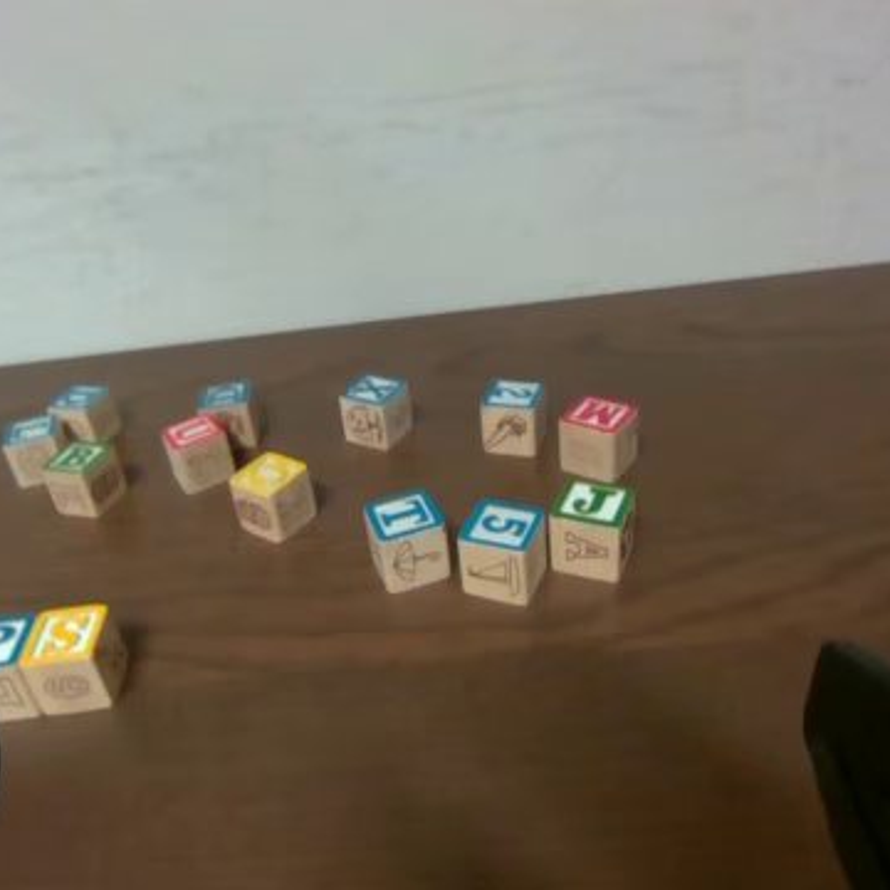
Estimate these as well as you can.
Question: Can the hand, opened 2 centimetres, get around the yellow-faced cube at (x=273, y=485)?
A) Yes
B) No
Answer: B) No

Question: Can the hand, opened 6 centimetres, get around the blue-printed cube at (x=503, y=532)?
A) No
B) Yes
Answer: B) Yes

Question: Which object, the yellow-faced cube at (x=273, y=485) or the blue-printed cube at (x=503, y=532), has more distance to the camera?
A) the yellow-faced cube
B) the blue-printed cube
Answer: A) the yellow-faced cube

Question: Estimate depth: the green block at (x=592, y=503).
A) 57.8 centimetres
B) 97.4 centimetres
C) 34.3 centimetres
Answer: C) 34.3 centimetres

